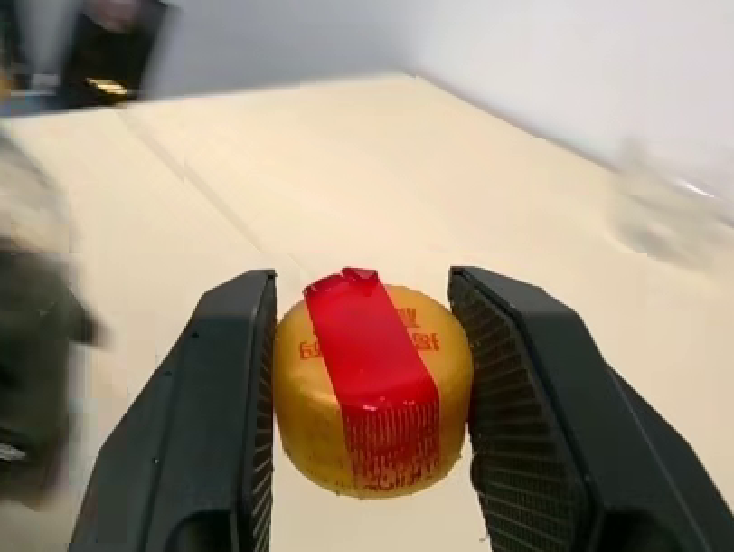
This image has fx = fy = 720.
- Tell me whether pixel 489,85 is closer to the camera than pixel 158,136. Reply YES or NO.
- NO
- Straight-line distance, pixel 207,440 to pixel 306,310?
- ~1.3 in
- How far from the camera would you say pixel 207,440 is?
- ~2.5 in
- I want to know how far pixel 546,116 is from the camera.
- ~30.1 in
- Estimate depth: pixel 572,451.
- ~2.6 in
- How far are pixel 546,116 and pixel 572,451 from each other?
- ~29.2 in
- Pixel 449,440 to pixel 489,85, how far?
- ~30.1 in
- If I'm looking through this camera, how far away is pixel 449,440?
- ~3.3 in
